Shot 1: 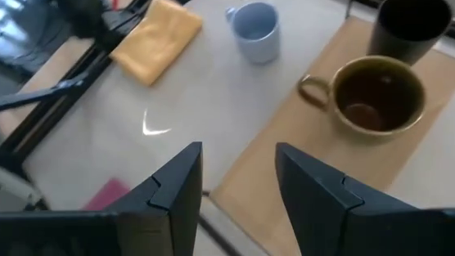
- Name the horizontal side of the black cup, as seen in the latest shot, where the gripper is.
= left
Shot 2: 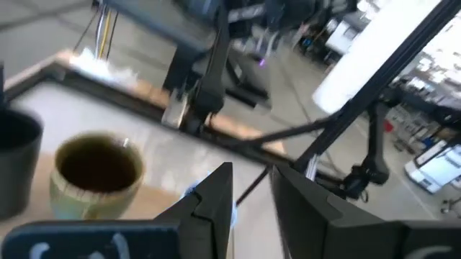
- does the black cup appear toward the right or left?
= left
